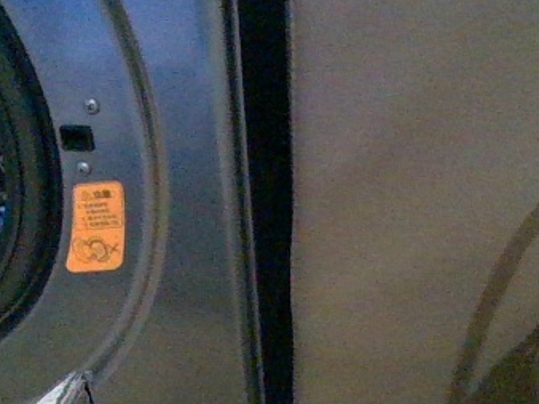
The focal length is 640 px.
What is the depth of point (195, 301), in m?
0.40
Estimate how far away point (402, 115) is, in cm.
34.3
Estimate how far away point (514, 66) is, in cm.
32.0
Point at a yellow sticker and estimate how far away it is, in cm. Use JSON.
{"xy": [96, 227], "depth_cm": 38.4}
